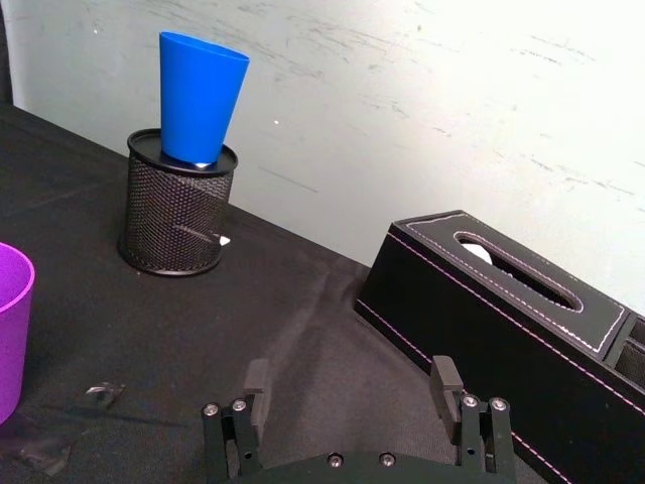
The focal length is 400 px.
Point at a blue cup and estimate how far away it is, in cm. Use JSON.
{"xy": [200, 97], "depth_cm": 27.1}
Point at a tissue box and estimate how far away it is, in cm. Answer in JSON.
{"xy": [504, 333], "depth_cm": 27.7}
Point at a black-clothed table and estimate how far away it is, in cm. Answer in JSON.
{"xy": [302, 322], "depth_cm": 33.2}
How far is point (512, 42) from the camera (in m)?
0.53
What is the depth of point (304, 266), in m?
0.41
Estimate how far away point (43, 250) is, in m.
0.31
